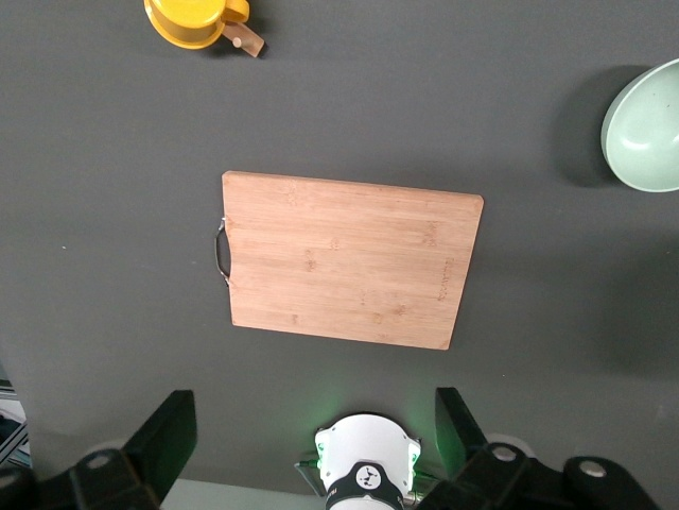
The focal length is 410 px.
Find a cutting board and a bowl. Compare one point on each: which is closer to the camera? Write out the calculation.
Cutting board: pixel (352, 260), depth ~ 56.1 cm
Bowl: pixel (640, 132), depth ~ 45.9 cm
Comparison: 45.9 < 56.1
Closer to the camera: bowl
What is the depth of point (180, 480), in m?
0.845
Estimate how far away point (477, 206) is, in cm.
51.1
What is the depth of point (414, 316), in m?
0.594
